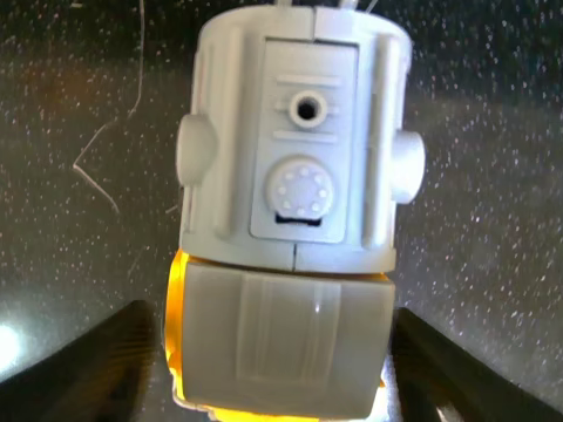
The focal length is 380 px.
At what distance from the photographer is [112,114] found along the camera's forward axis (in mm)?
135

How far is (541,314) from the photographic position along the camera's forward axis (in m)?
0.15

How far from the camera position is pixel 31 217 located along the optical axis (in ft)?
0.43

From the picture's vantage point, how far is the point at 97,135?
135 millimetres

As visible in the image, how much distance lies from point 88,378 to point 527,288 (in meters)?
0.15

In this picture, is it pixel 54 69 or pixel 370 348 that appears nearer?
pixel 370 348

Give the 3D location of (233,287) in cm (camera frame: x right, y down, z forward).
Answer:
(-0.9, 1.4, 7.0)

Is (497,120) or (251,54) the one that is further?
(497,120)

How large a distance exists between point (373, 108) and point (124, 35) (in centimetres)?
10.8

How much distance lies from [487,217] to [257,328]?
112 millimetres

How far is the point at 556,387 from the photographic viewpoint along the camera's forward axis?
0.15 m

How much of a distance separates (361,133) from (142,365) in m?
0.07

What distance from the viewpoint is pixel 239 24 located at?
0.240ft

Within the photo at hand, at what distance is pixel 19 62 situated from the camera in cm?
13.3

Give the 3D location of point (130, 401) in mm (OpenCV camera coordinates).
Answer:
(-36, 45, 87)

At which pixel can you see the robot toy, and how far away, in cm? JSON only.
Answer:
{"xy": [293, 199], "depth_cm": 6.9}

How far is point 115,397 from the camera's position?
0.265 feet
